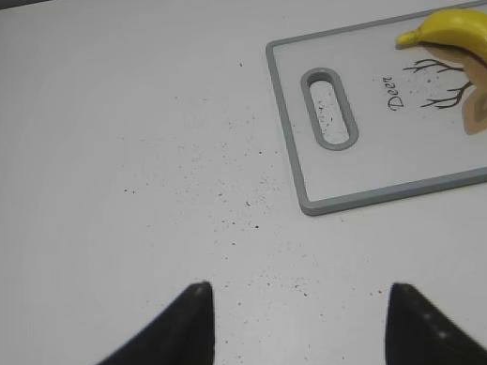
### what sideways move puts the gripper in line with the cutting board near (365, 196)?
2.3 in right

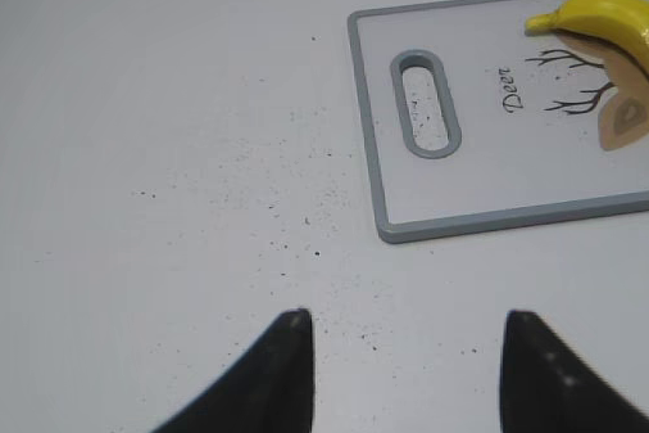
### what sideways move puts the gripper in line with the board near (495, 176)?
2.4 in right

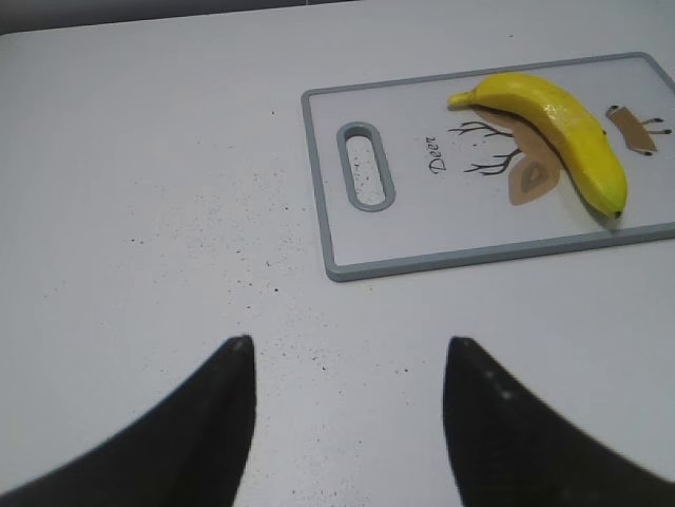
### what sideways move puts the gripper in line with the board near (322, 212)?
0.8 in left

